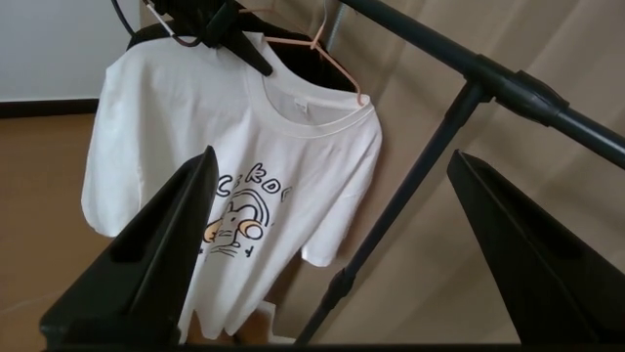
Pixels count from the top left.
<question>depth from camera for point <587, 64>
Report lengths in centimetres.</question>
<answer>About 39.4 cm.</answer>
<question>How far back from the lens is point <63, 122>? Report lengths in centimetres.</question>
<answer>About 154.0 cm.</answer>
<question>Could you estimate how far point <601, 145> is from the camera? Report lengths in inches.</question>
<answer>About 9.9 in.</answer>
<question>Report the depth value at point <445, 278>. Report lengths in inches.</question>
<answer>About 25.1 in.</answer>
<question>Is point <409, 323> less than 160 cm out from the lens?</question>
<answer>Yes.</answer>
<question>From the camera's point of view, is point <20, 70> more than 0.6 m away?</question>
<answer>Yes.</answer>
